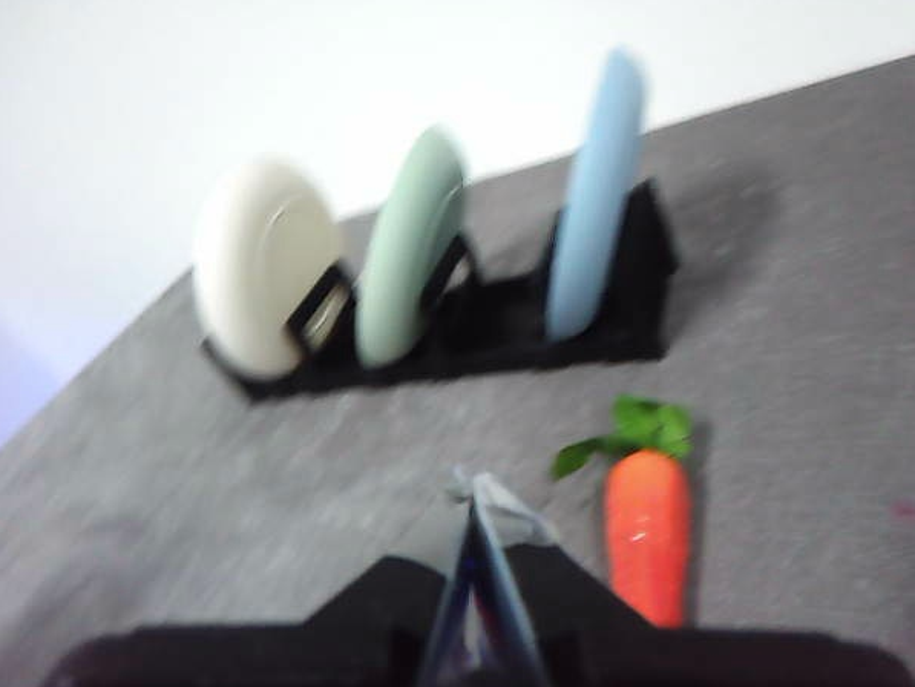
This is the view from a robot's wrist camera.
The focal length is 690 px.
Fingertips: closer than 10cm to the carrot at (649, 528)? Format: JSON Answer: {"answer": false}
